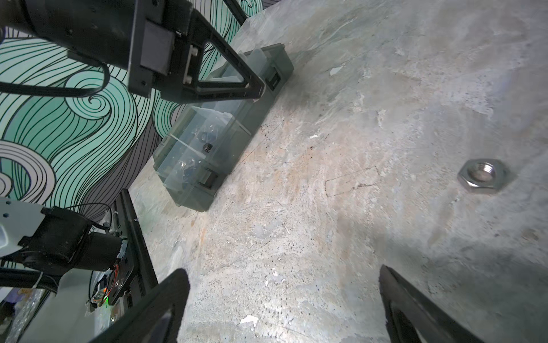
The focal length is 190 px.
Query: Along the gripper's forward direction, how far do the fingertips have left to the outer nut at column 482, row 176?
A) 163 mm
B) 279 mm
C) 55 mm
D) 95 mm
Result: C
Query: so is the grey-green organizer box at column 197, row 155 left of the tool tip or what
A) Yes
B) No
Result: A
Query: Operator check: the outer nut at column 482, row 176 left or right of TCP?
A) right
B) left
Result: A
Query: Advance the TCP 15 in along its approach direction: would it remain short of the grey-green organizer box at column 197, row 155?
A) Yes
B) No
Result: B
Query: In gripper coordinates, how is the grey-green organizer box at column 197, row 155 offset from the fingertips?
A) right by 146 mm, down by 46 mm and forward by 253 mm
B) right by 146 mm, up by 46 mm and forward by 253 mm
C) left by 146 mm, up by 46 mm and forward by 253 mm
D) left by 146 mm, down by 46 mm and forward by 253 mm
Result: D
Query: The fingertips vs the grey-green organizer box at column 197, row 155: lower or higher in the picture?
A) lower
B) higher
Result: A
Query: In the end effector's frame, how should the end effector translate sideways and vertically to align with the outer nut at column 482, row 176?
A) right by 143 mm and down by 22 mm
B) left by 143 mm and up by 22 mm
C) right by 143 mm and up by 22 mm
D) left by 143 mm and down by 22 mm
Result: C
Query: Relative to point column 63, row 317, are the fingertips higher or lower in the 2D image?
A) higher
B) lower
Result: A
